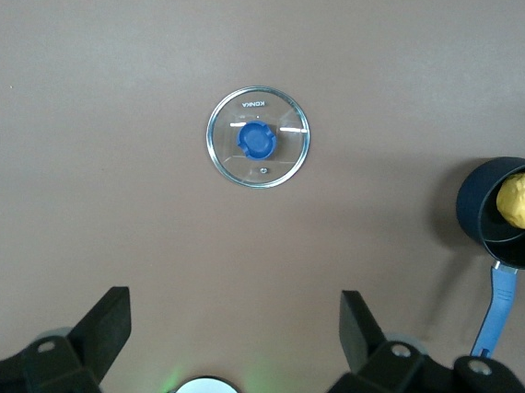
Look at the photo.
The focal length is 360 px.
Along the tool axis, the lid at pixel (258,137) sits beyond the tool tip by 398 mm.
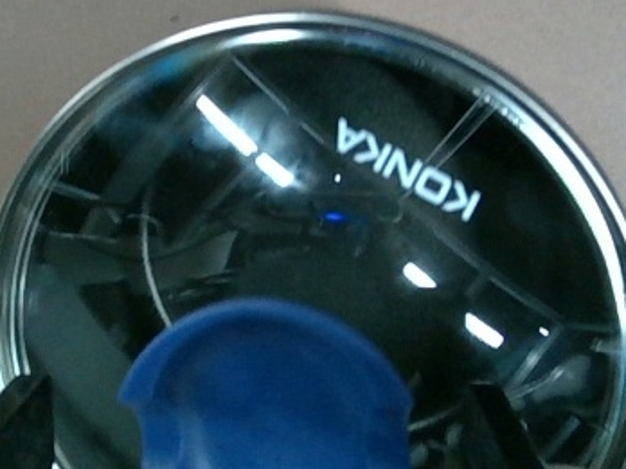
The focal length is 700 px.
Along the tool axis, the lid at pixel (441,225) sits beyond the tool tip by 22 mm.
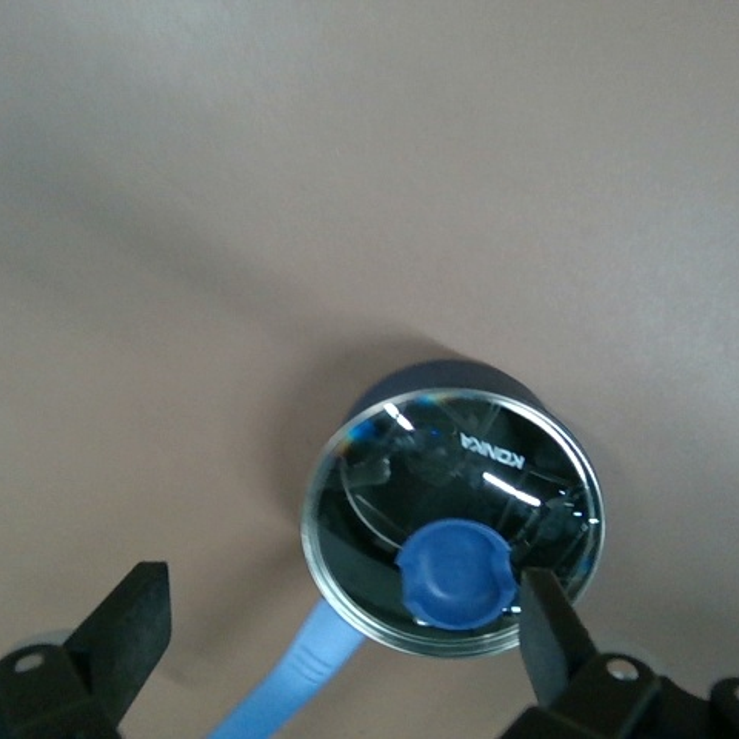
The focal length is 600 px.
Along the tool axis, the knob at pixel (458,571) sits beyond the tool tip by 132 mm.
